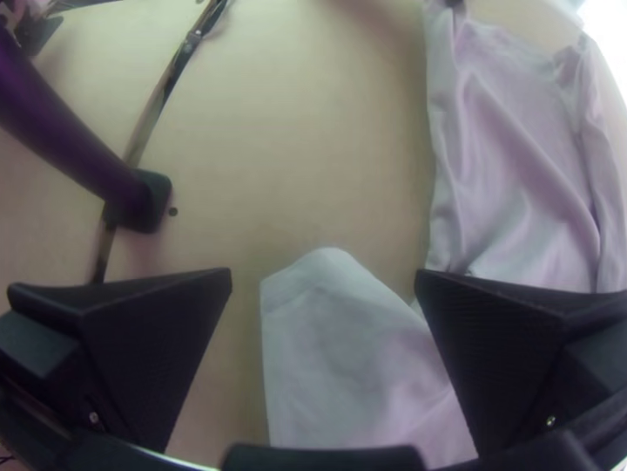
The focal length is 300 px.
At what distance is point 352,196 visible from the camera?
0.215 meters

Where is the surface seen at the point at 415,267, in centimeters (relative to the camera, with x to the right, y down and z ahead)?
(7.4, 2.4, 20.9)

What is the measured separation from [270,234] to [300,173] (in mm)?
50

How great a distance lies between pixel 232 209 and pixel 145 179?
0.236ft

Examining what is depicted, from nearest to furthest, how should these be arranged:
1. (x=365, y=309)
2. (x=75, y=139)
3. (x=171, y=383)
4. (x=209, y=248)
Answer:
(x=171, y=383) → (x=75, y=139) → (x=365, y=309) → (x=209, y=248)

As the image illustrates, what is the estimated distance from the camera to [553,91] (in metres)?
0.274

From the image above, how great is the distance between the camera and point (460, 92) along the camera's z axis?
24.7 centimetres

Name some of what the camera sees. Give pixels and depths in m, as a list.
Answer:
- shirt [334, 340]: 0.165 m

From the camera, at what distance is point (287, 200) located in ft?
0.689

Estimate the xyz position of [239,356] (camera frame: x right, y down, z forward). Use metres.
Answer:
(-0.049, 0.082, 0.186)

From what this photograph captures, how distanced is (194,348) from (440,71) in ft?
1.012

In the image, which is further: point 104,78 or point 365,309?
point 104,78

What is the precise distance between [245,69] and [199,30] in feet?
0.269

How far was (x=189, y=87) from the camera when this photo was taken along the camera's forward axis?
0.726 ft

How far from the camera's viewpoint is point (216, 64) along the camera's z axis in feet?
0.749

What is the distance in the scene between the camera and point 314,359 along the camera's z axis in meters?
0.164

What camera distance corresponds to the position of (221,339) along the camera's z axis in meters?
0.187

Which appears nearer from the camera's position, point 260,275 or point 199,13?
point 260,275
